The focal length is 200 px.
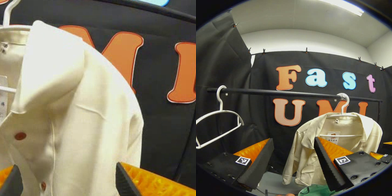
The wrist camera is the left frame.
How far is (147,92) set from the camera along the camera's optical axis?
2.833ft

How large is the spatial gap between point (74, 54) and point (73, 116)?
7.9 centimetres

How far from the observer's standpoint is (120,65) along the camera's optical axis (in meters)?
0.817

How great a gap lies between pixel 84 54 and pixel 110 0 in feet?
0.563

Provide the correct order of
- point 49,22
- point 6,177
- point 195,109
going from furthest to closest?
point 49,22 → point 195,109 → point 6,177

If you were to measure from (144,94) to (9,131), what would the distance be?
2.318ft

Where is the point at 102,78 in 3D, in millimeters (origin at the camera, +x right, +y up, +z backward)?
(5, 24, -210)

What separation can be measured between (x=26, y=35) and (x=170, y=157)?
0.937m

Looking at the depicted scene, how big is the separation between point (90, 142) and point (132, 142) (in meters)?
0.046

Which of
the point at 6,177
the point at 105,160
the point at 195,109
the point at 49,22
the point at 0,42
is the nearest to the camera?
the point at 6,177

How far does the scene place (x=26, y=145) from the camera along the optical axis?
0.850 ft

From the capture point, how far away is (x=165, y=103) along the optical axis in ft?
2.881

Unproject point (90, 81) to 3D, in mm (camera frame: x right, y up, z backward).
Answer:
(-8, 20, -214)

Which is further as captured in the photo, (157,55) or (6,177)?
(157,55)

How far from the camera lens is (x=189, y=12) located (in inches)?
32.67

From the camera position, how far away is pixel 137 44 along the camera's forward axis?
81.0cm

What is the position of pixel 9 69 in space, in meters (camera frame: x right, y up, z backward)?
(-0.139, 0.049, -0.283)

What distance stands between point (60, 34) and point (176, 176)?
47.8cm

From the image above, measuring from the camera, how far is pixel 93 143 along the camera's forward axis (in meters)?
0.207

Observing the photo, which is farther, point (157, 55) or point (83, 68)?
point (157, 55)

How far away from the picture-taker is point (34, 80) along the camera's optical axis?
209mm

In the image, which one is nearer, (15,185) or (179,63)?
(15,185)

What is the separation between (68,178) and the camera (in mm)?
219
